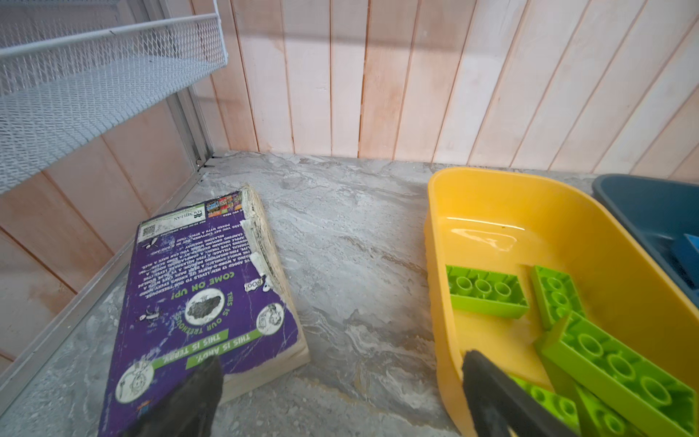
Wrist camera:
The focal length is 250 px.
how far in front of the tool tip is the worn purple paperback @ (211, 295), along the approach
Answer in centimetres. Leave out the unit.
9.6
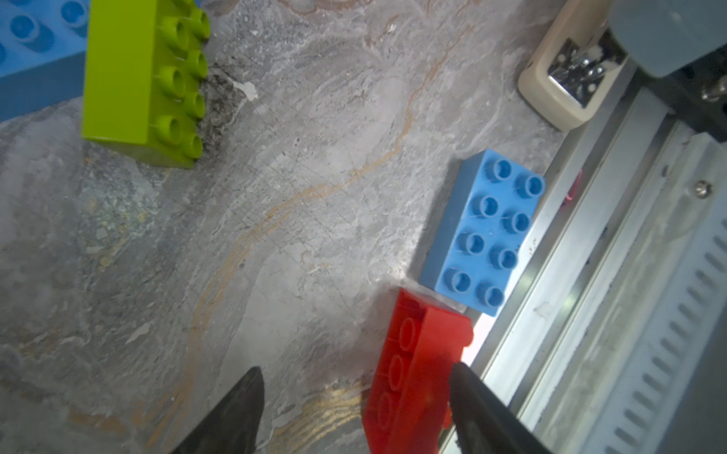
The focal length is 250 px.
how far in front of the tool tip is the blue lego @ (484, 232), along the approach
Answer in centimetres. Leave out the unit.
3.8
